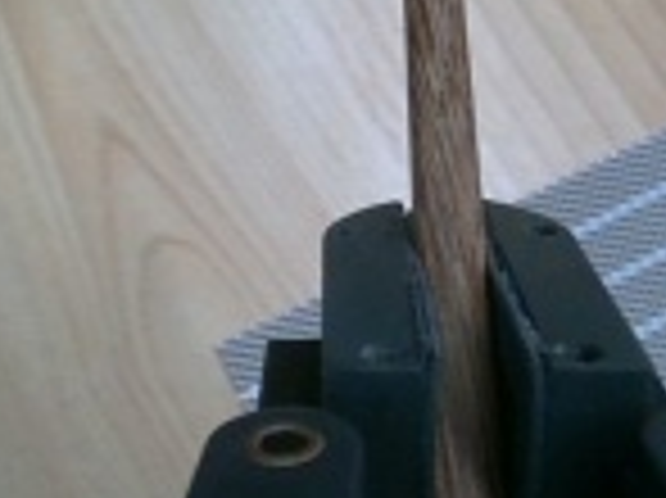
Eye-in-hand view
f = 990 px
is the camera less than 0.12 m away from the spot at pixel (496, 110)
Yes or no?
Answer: no
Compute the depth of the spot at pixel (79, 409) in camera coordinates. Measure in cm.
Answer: 20.3
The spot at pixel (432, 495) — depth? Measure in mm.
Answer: 82
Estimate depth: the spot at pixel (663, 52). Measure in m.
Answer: 0.231
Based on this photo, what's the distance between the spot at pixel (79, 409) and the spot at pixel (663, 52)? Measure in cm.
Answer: 15.5
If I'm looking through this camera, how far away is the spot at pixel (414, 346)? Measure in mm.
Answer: 82
